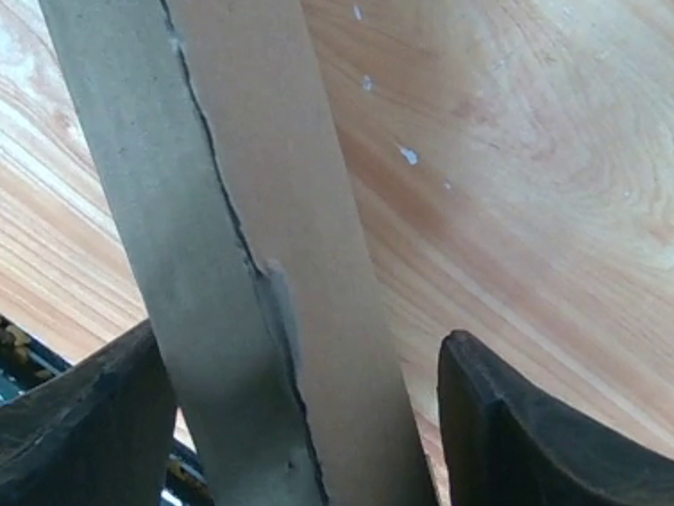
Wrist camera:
Operator: Camera distance of the spot at [447, 240]? Answer in meters. Round it.
Robot: 0.25 meters.
Operator: i need the depth for the spot at [512, 33]
Answer in meters. Round it.
Robot: 0.23 meters.
Operator: What's the distance to the spot at [122, 349] from the camera position? Answer in meters. Round it.
Robot: 0.12 meters.
Operator: please estimate depth for the spot at [229, 478]
Answer in meters. Round it.
Robot: 0.11 meters.
